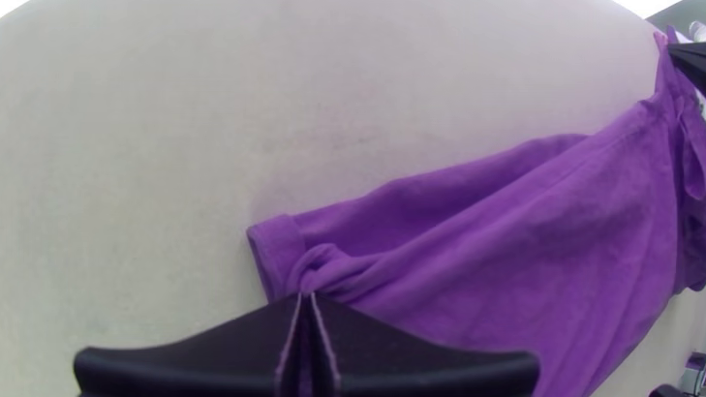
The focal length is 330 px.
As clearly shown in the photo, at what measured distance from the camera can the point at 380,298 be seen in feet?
0.429

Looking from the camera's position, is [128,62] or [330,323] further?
[128,62]

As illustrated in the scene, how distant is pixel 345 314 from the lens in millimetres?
82

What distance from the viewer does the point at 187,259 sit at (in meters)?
0.120

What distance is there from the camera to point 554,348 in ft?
0.543

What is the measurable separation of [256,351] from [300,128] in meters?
0.104

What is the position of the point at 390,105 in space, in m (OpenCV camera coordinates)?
(0.019, -0.044, 0.154)

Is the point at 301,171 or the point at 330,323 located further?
the point at 301,171

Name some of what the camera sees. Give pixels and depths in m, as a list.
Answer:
- t-shirt [520,238]: 0.149 m

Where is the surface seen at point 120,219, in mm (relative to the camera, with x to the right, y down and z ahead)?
(-94, 8, 112)

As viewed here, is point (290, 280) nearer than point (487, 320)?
Yes

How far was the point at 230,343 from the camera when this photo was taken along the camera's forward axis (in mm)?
55

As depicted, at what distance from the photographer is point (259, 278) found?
0.419 ft

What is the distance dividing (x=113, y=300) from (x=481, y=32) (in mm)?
244

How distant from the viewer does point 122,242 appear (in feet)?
0.366

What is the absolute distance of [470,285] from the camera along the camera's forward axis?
0.144 m

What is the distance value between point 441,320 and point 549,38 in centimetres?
22.5

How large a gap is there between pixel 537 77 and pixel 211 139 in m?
0.206
